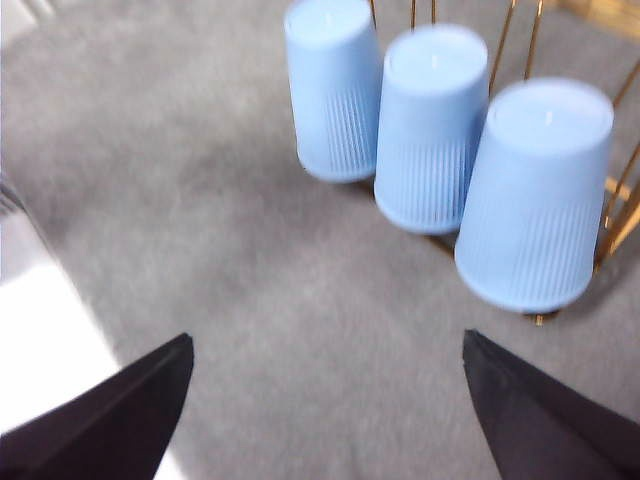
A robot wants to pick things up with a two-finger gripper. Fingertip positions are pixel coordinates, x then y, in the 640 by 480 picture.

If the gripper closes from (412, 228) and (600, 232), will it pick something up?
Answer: No

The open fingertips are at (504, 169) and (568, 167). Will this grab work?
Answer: No

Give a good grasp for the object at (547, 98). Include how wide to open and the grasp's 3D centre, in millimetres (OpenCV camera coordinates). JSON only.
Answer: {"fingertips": [[456, 192], [627, 180]], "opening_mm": 81, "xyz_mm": [108, -26, 231]}

